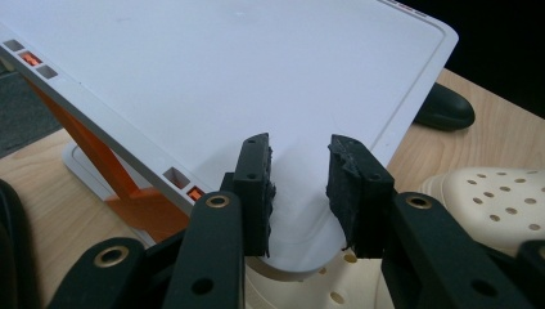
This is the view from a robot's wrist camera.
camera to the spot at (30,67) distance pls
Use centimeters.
The spot at (30,67) sits about 12.4 centimeters away.
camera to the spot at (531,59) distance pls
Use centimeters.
The spot at (531,59) sits about 62.5 centimeters away.
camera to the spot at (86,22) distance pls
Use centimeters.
The spot at (86,22) sits about 15.4 centimeters away.
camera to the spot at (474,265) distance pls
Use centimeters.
The spot at (474,265) sits about 5.0 centimeters away.
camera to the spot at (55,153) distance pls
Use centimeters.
The spot at (55,153) sits about 28.8 centimeters away.
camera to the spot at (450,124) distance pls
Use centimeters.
The spot at (450,124) sits about 39.9 centimeters away.
